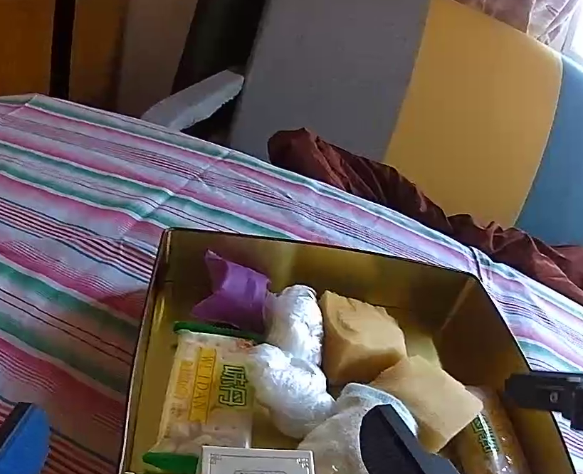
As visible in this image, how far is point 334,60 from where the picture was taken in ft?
3.21

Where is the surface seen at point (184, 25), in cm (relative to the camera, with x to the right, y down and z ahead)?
(-30.6, -68.1, 124.6)

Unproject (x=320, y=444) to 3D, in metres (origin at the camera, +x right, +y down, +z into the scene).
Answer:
(0.018, 0.105, 0.206)

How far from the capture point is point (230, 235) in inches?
12.67

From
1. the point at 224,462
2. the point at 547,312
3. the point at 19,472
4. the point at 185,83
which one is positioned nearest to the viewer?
the point at 19,472

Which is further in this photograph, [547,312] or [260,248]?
[547,312]

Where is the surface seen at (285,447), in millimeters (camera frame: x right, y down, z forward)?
(0, 117, 226)

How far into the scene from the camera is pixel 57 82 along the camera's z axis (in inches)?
39.66

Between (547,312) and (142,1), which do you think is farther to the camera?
(142,1)

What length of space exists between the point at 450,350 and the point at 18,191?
444 millimetres

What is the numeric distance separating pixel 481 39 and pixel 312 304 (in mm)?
932

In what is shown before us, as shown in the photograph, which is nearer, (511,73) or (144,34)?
(511,73)

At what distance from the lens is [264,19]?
97.9cm

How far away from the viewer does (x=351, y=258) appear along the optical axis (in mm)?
350

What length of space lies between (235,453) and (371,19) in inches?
39.79

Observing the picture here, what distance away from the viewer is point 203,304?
289 millimetres

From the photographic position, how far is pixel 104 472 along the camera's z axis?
0.19 m

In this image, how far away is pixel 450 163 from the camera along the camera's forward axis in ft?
3.27

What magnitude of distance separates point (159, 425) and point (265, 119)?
2.981 ft

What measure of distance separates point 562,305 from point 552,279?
0.05m

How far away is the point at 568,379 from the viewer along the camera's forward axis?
0.17 meters

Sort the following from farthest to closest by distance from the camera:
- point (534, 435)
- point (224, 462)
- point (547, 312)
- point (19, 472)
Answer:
point (547, 312) → point (534, 435) → point (224, 462) → point (19, 472)

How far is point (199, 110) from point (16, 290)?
58.5 centimetres
